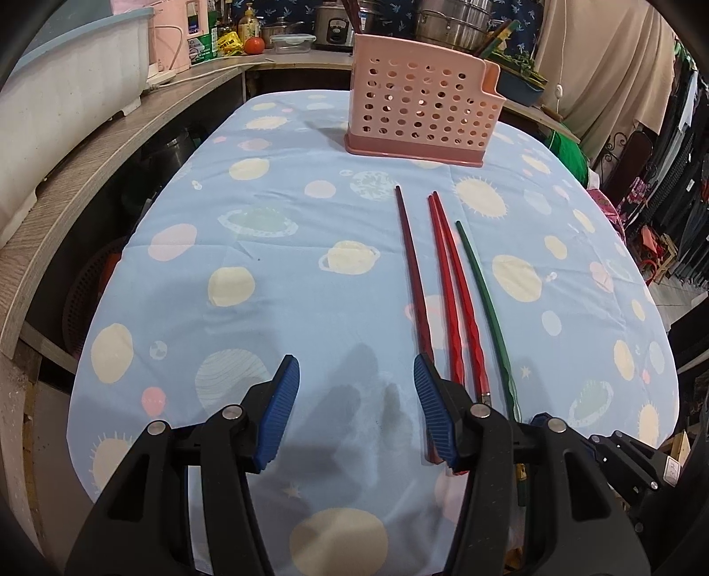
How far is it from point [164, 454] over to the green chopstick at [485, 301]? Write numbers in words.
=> Twenty-one centimetres.
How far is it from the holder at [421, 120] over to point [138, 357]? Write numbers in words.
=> Thirty-five centimetres.
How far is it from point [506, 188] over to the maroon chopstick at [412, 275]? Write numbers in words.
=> Twenty-one centimetres.
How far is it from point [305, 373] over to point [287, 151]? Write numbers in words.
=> Twenty-six centimetres.
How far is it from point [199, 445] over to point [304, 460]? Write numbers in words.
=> Eight centimetres.
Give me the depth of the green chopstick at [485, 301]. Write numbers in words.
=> Nineteen centimetres.
